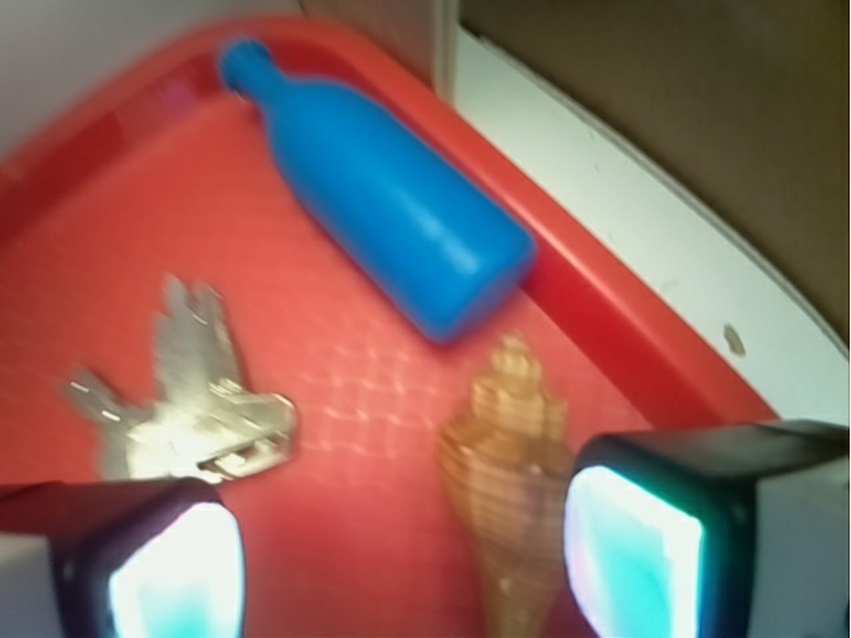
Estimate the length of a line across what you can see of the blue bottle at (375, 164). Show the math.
Real size: about 3.4 cm
Edges: (319, 221), (409, 130)
Size in the image = sqrt((409 - 319)^2 + (221 - 130)^2) = 128 px
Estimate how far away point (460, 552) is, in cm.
10.5
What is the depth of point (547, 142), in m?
0.136
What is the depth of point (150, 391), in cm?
12.0
